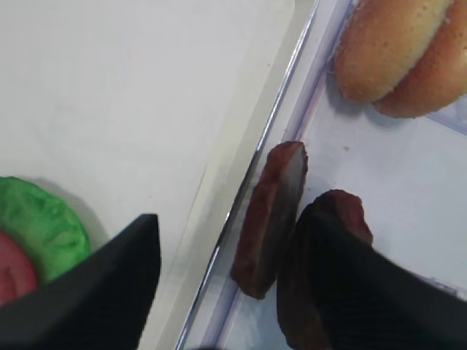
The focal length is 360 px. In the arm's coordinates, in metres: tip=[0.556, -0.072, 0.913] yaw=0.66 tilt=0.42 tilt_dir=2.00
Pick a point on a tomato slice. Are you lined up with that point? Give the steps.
Tomato slice: pixel (18, 277)
Going straight down, the gripper lands at: (214, 204)
Gap right in the picture ≈ -0.111 m
Gap up in the picture ≈ -0.038 m
Picture right, in the arm's axes = (cos(yaw), sin(yaw)) = (cos(0.66), sin(0.66)) = (0.790, 0.613)
Picture up, in the arm's axes = (-sin(yaw), cos(yaw)) = (-0.613, 0.790)
Move = gap right · picture right + gap up · picture up = -0.111 · (0.790, 0.613) + (-0.038) · (-0.613, 0.790) = (-0.064, -0.098) m
Goal = tip + move = (0.556, -0.072) + (-0.064, -0.098) = (0.492, -0.170) m
Length of the move = √((-0.064)² + (-0.098)²) = 0.117 m
Lined up (within 0.02 m)? 0.117 ≥ 0.02, so no
